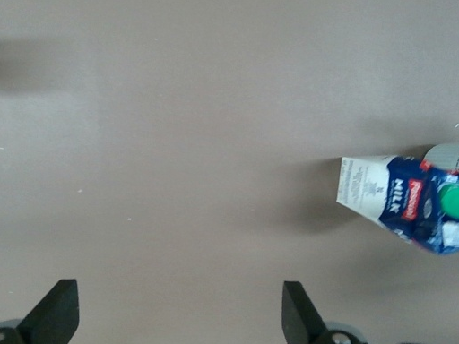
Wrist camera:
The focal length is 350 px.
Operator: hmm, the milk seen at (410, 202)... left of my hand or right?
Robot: Right for the milk seen at (410, 202).
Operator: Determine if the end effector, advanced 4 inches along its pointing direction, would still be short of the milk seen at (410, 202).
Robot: yep
